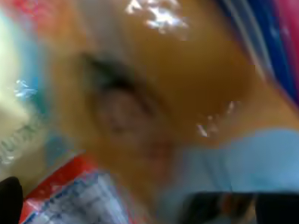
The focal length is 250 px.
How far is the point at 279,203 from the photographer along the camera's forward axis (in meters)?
0.081

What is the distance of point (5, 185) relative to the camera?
0.082m

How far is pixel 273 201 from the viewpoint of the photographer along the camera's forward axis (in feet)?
0.279

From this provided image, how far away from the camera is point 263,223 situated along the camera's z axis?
0.090 meters

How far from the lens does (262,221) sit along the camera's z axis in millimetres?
91
